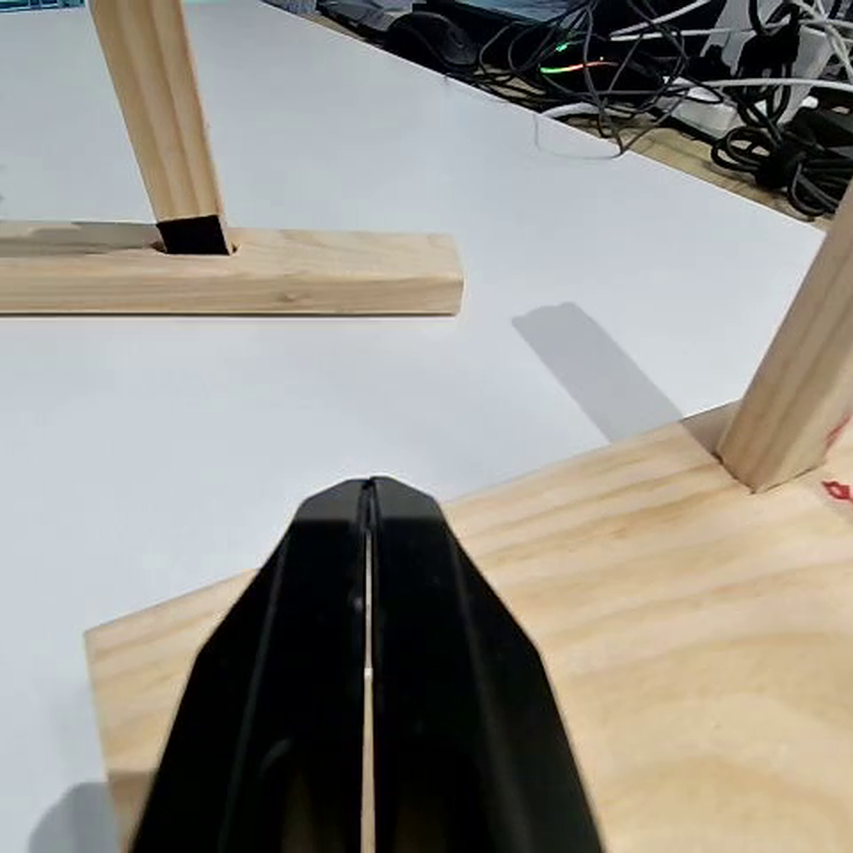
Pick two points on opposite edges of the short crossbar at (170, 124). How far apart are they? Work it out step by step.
Physical size ≈ 2.7 cm
Endpoints: (128, 134), (203, 118)
Size in pixels = √((203 − 128)² + (134 − 118)²) = 77 px
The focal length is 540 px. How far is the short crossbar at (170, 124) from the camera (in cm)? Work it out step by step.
Distance = focal length × physical size / size in pixels = 540 × 2.7 / 77 = 18.9 cm
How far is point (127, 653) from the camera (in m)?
0.13
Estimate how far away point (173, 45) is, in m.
0.17
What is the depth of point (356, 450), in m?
0.19
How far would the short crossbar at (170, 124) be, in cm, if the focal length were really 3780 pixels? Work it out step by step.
Distance = focal length × physical size / size in pixels = 3780 × 2.7 / 77 = 132.5 cm
